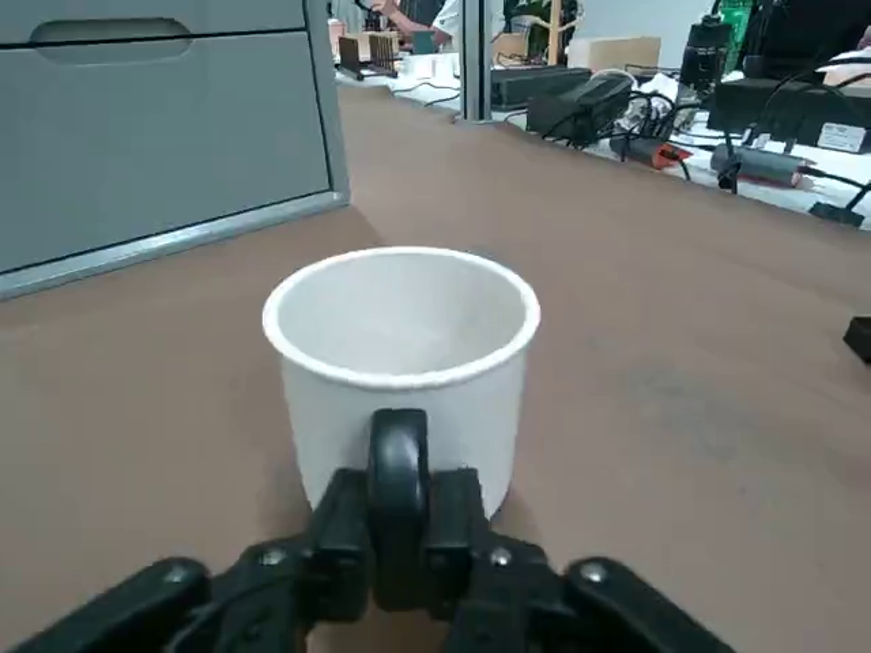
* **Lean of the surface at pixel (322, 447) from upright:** 3°
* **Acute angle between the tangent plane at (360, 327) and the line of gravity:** 14°
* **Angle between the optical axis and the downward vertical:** 59°
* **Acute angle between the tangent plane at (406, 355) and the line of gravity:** 16°
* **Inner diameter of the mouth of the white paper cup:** 8.8 centimeters
